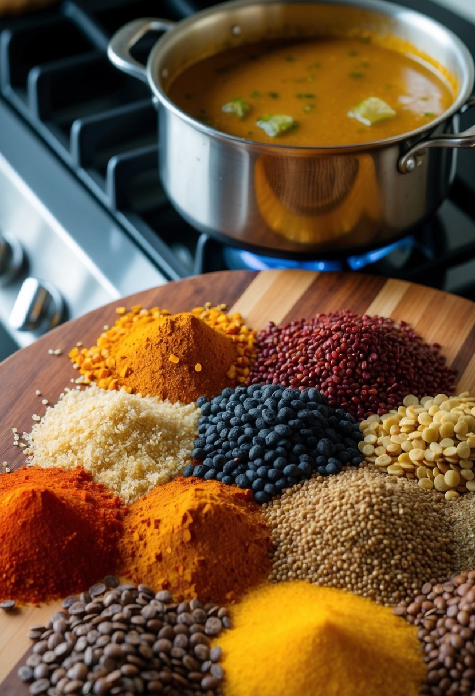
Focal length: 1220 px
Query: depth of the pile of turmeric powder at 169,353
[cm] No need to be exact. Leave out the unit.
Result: 75
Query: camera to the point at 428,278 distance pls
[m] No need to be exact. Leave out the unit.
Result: 0.83
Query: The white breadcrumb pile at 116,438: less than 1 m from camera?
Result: yep
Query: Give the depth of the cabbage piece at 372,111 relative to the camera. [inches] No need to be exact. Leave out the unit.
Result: 32
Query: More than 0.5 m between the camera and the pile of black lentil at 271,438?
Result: yep
